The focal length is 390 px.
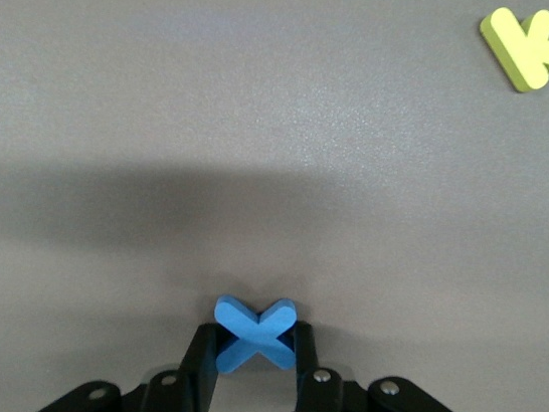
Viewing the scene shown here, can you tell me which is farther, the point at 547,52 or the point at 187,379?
the point at 547,52

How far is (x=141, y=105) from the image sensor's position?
14.3 cm

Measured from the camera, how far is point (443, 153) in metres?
0.148

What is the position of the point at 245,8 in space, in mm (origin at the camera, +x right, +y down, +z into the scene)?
(-10, -72, 141)

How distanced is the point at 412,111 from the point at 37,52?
0.139m

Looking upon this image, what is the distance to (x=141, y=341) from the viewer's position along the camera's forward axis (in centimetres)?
15.2

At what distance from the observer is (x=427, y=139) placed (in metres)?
0.148

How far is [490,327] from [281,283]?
0.287 feet

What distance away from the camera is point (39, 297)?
0.149 metres

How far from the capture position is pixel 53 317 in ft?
0.492

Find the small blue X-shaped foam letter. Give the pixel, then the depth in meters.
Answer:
(254,334), 0.141 meters

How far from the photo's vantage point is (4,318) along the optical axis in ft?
0.490

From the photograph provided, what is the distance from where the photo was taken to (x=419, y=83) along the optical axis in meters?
0.145

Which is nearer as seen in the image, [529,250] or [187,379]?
[187,379]

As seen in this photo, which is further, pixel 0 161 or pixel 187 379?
pixel 0 161

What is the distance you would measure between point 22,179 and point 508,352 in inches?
7.96

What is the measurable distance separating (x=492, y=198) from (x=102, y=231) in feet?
0.496

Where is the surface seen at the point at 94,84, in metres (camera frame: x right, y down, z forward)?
(-0.066, -0.044, 0.142)
